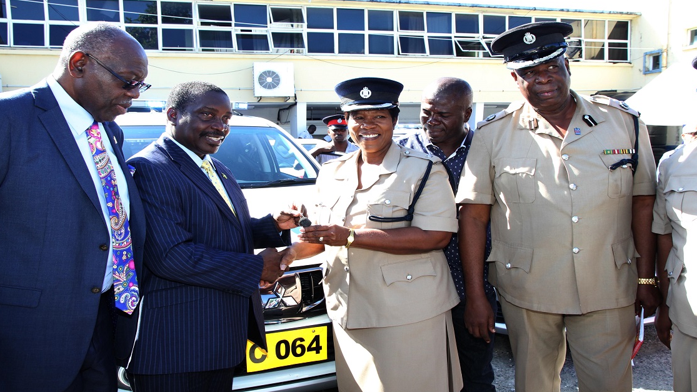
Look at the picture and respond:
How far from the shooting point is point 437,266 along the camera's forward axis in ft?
7.29

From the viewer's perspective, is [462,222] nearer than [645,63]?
Yes

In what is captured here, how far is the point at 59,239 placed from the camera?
1.57 metres

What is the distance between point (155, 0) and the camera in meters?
15.0

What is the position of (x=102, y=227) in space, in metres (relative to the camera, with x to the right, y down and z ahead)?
(-0.82, 0.10, 1.67)

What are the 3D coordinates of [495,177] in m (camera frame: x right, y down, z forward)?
(0.72, -0.09, 2.38)

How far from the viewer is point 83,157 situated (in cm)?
170

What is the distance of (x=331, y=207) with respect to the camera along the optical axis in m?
2.33

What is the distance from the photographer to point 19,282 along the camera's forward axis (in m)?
1.54

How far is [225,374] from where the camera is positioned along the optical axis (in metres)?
2.08

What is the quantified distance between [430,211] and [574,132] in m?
0.77

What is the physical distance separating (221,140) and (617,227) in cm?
181

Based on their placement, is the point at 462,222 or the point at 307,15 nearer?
the point at 462,222

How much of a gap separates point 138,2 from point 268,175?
13762 millimetres

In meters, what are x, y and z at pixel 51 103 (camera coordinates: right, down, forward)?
(-0.98, -0.31, 1.65)

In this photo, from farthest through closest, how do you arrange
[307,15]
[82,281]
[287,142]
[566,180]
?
[307,15]
[287,142]
[566,180]
[82,281]

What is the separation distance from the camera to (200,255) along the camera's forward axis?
5.99 feet

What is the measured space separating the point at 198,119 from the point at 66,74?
51cm

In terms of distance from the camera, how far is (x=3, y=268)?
60.2 inches

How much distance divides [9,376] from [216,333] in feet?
2.14

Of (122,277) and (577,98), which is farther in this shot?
(577,98)

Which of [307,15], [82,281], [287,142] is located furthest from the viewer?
[307,15]

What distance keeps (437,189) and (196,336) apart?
3.81 feet
